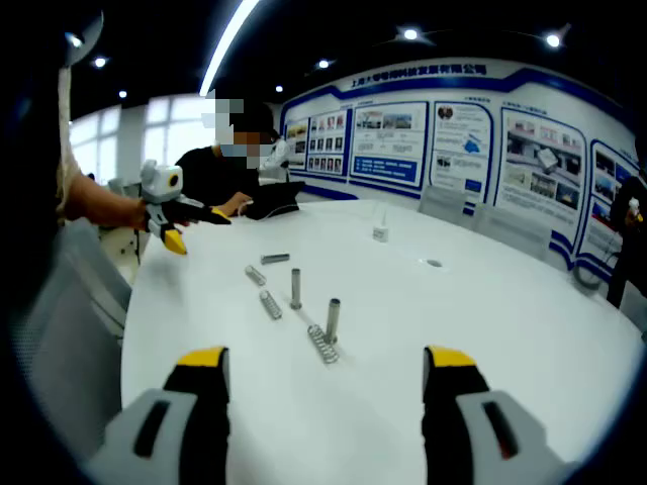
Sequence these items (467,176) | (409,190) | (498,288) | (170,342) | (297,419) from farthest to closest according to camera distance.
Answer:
(409,190) > (467,176) > (498,288) > (170,342) > (297,419)

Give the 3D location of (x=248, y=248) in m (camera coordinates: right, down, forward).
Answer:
(-0.177, -0.005, 0.459)

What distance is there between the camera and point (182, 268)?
1.124 feet

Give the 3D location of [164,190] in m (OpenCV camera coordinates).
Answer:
(-0.278, -0.102, 0.276)

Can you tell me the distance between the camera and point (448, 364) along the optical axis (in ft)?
0.363

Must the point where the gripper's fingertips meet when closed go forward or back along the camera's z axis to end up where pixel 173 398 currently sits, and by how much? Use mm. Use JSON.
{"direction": "back", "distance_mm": 56}

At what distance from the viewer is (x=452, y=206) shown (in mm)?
1688

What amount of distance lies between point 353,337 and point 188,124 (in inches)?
192.79

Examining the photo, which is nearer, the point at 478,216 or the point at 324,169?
the point at 478,216

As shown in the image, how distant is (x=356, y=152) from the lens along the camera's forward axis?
272.9cm

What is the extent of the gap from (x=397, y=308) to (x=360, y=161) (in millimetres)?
2777

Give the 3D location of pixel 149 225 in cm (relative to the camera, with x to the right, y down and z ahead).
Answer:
(-27.4, -3.8, 24.2)

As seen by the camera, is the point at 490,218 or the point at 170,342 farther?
the point at 490,218

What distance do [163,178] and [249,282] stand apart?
0.238 metres

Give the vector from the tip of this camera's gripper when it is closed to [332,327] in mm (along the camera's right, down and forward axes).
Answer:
(2, 22, 94)

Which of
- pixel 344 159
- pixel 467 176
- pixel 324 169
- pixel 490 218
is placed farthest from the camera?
pixel 324 169

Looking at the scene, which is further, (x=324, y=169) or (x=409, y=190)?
(x=324, y=169)

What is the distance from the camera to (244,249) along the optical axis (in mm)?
453

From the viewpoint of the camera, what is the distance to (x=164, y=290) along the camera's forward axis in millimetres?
271

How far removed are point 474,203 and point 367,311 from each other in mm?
2010

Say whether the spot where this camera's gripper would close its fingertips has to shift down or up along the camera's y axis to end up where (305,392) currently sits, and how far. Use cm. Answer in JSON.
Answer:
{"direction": "down", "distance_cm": 6.9}

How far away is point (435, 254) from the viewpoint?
514 mm

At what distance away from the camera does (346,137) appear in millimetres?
2814

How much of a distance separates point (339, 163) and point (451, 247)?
2.803 meters

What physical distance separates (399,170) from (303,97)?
2.714 meters

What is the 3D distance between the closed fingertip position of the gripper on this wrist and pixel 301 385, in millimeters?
85

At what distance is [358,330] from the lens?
0.249 metres
